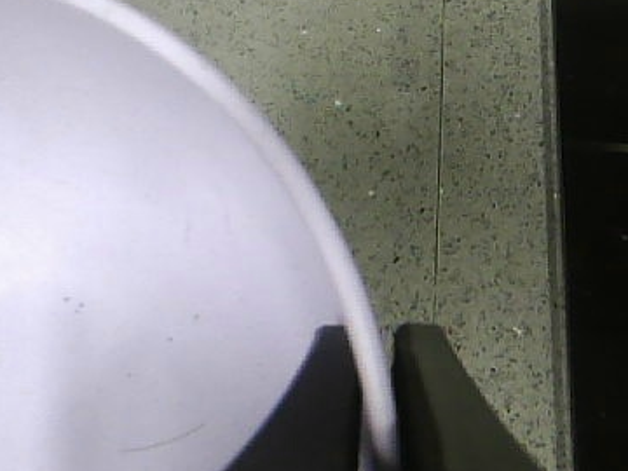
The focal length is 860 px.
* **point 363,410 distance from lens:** 10 cm
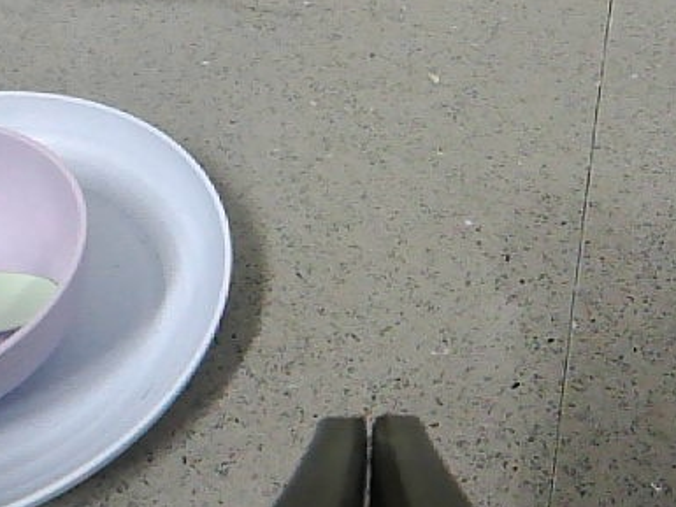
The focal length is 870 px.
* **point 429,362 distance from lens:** 35 cm
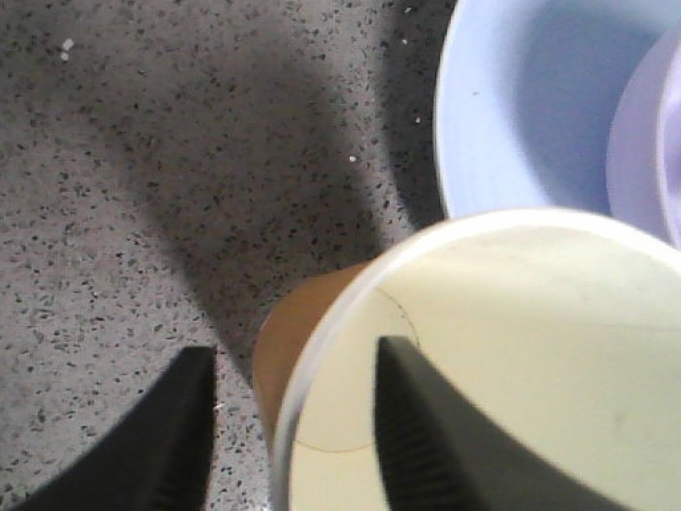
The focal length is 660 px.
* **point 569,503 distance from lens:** 7 cm
